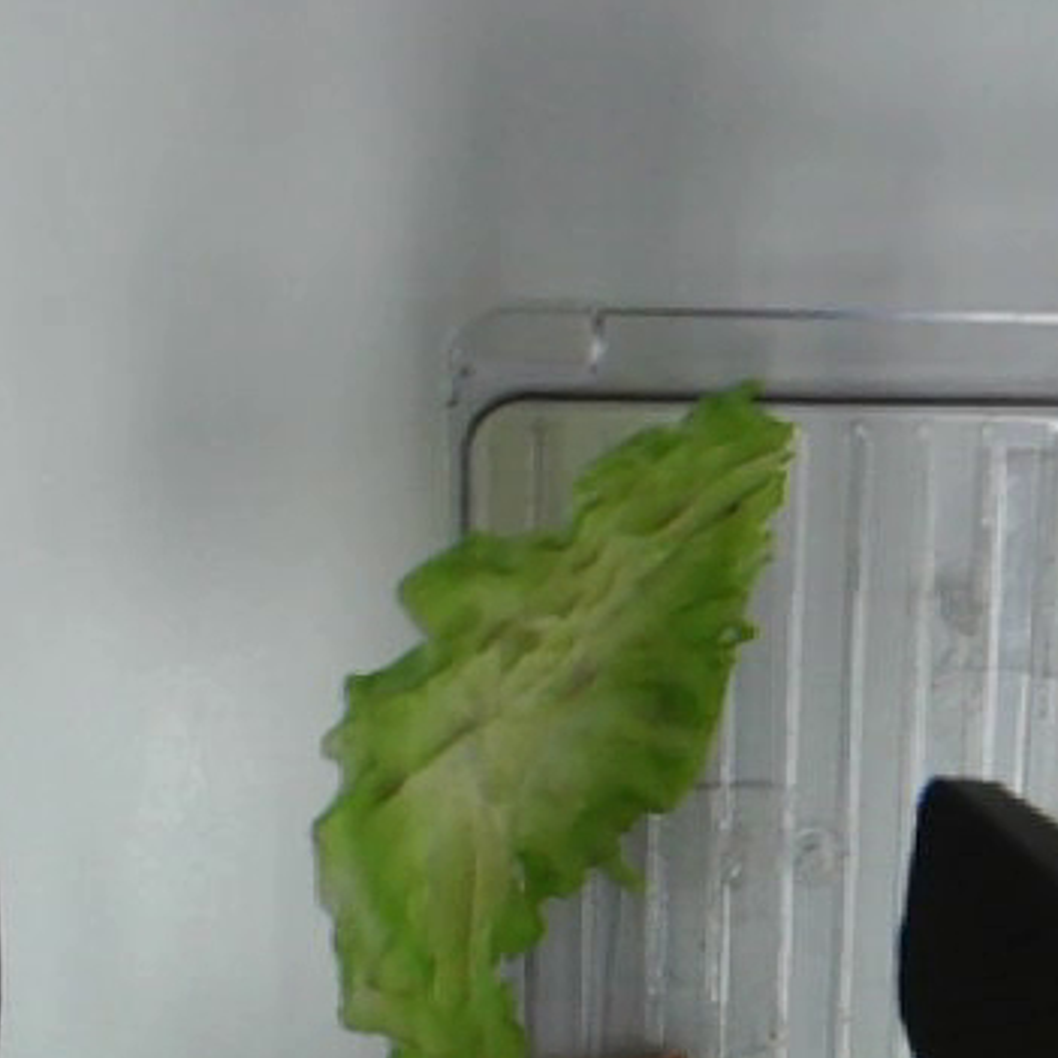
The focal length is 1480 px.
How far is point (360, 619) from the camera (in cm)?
25.3
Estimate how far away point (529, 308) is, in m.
0.25
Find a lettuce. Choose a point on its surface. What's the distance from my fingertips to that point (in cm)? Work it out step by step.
Where the fingertips would meet: at (446, 891), depth ≈ 12.1 cm
Lettuce: at (550, 715), depth ≈ 23.1 cm
Forward = object depth - fingertip depth = 23.1 - 12.1 = 11.0 cm
Right of the fingertips ≈ 1.6 cm
Down from the fingertips ≈ 0.2 cm
Straight-line distance = √(forward² + right² + down²) = √(11.0² + 1.6² + 0.2²) = 11.1 cm
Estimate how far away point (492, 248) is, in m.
0.25
